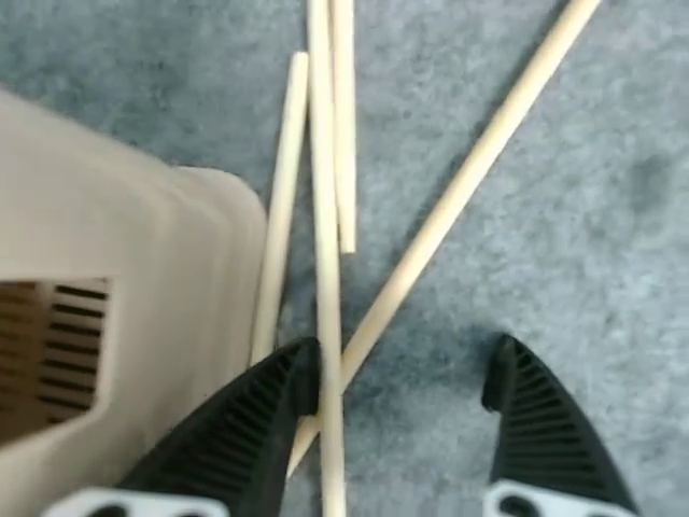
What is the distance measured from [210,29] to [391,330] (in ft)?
0.28

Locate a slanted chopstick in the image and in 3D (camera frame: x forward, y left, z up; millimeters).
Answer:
(474,183), at (106, -26, 16)

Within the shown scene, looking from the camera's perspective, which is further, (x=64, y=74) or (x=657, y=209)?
(x=64, y=74)

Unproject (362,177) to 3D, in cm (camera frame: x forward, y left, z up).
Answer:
(11.4, -0.1, 1.9)

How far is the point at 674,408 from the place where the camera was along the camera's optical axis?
10.0 centimetres

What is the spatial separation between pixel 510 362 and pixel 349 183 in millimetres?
53

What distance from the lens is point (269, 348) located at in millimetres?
114

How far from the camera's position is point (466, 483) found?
0.11 m

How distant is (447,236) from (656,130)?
48mm

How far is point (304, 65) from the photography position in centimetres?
11.5

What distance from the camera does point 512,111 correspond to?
104mm

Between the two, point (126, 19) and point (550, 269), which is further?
point (126, 19)

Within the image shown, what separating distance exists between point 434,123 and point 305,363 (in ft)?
0.20

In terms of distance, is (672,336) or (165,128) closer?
(672,336)

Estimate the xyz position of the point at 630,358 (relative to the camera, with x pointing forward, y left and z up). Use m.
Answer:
(0.102, -0.057, -0.021)

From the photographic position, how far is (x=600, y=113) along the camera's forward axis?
104 millimetres

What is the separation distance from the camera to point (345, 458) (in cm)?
11.3

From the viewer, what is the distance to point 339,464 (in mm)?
110
